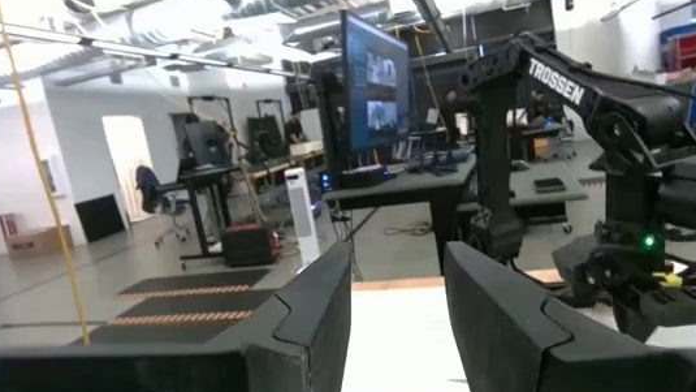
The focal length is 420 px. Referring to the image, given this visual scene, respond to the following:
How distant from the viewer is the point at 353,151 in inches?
51.44

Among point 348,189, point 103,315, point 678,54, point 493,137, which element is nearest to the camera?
point 493,137

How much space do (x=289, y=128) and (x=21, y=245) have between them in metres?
3.950

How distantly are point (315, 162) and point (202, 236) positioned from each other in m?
1.624

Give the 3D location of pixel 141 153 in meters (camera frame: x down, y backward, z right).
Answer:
(-0.616, -6.135, -2.957)

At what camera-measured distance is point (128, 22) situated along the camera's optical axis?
4828 millimetres

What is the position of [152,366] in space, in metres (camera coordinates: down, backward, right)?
(0.014, -0.036, -0.016)

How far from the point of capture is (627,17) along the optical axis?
5070mm

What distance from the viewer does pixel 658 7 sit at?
197.50 inches

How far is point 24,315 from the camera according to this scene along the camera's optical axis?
3.889m

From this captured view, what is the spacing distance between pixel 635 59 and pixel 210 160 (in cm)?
532.1

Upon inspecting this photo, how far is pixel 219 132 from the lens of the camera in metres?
4.443

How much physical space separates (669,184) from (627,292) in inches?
4.75

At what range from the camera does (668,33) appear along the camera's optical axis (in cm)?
503.3

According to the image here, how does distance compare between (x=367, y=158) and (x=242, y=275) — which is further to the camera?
(x=242, y=275)

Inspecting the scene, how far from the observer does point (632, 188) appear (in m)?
0.409

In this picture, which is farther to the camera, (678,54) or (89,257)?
(89,257)

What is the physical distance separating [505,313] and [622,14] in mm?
6472

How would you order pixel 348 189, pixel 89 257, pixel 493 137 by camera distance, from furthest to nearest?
pixel 89 257
pixel 348 189
pixel 493 137

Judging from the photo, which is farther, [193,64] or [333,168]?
[193,64]

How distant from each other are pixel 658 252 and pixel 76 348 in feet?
1.670

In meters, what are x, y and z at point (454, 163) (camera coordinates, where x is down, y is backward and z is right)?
(-0.117, -1.494, 0.383)

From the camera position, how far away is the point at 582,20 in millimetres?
5137
